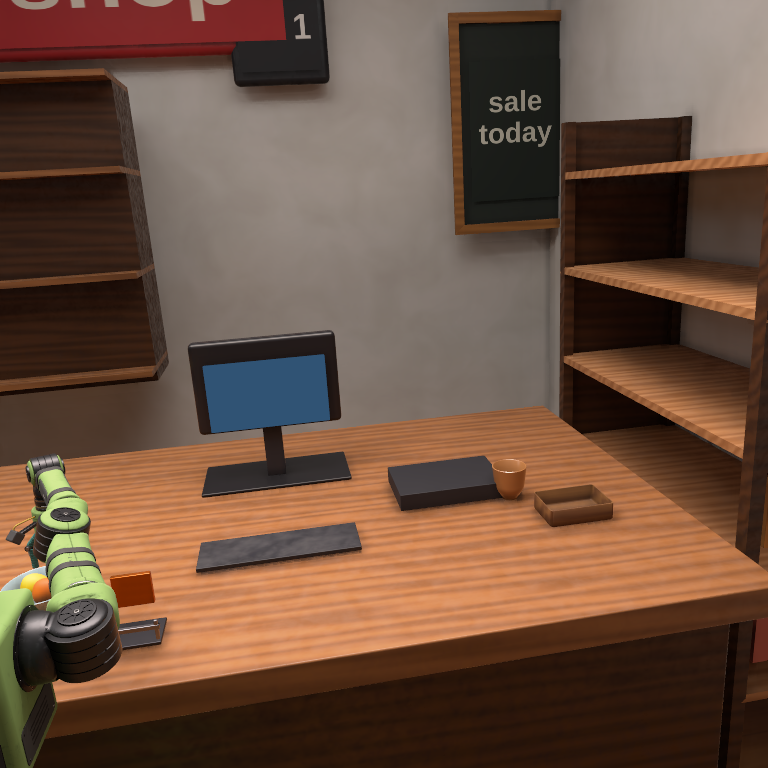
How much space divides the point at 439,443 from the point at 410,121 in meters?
2.014

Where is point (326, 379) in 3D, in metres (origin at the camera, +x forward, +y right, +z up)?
(2.182, -0.185, 0.014)

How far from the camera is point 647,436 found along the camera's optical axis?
2762 mm

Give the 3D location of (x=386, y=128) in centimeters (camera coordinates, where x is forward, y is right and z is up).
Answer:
(364.9, 1.3, 137.4)

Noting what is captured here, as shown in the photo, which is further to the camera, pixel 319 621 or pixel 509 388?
pixel 509 388

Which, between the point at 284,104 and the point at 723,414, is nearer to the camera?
the point at 723,414

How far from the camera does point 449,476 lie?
2055 millimetres

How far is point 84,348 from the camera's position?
3154mm

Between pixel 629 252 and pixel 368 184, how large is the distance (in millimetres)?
1587

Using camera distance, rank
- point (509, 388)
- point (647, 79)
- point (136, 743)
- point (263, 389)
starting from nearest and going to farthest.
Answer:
point (136, 743) < point (263, 389) < point (647, 79) < point (509, 388)

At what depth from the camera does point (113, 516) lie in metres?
2.059

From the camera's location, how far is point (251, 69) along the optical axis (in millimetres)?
3347

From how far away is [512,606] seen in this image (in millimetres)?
1492

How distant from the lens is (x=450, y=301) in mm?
3953

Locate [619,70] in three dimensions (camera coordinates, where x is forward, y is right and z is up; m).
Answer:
(3.011, 1.045, 1.391)

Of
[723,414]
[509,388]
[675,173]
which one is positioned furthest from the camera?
[509,388]

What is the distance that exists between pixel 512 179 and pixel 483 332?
34.73 inches

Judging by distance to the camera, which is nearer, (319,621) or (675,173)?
(319,621)

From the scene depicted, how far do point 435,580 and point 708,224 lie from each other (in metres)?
1.758

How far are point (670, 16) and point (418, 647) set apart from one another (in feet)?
8.269

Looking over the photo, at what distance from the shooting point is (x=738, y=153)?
231.4 centimetres

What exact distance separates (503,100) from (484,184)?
1.427 feet

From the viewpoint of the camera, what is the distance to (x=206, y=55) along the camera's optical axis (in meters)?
3.339
